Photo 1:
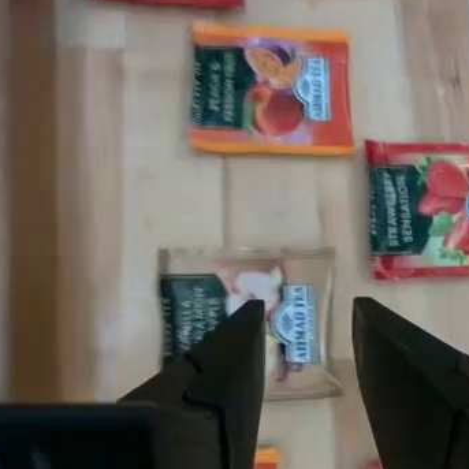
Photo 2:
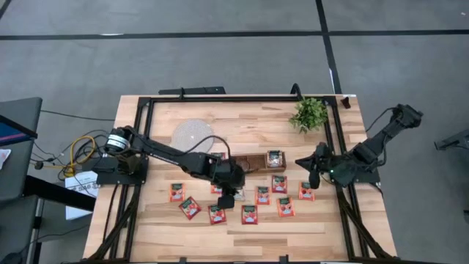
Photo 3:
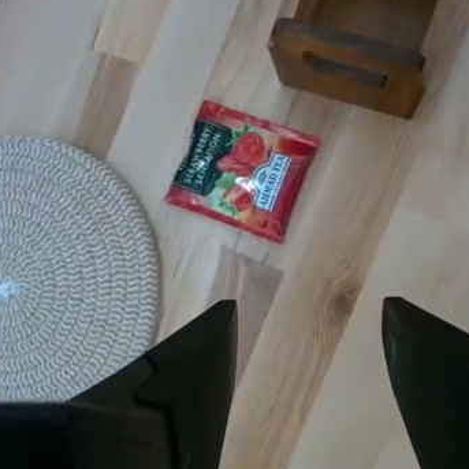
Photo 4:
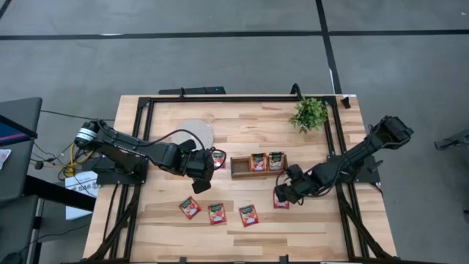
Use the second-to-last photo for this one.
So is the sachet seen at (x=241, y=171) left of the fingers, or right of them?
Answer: Left.
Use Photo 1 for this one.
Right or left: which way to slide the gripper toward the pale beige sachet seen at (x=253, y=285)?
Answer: Left.
